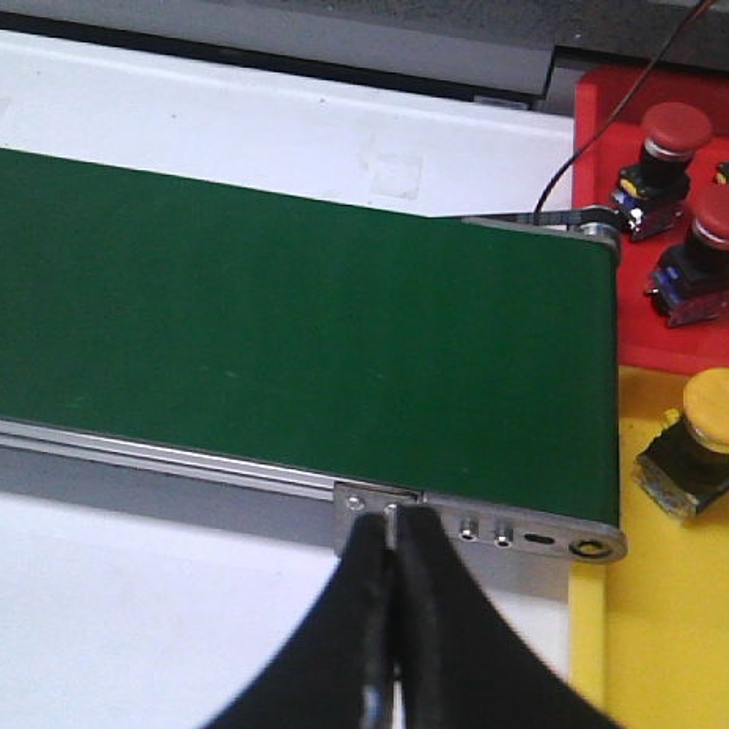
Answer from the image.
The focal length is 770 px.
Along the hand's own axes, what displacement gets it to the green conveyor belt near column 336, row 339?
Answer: 25 millimeters to the left, 39 millimeters down, 222 millimeters forward
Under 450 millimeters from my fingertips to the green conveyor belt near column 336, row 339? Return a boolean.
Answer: true
